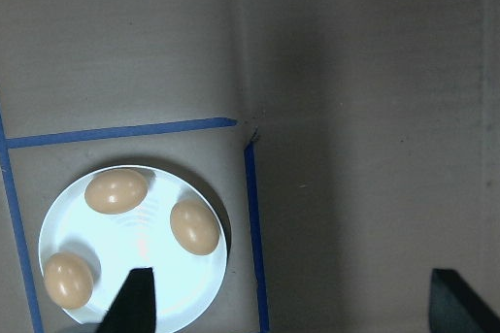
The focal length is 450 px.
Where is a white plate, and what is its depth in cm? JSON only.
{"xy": [136, 238], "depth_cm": 44.9}
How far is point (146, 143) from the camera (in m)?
0.435
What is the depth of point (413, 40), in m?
0.422
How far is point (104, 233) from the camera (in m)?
0.446
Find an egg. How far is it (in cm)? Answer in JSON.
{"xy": [118, 189], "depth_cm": 40.7}
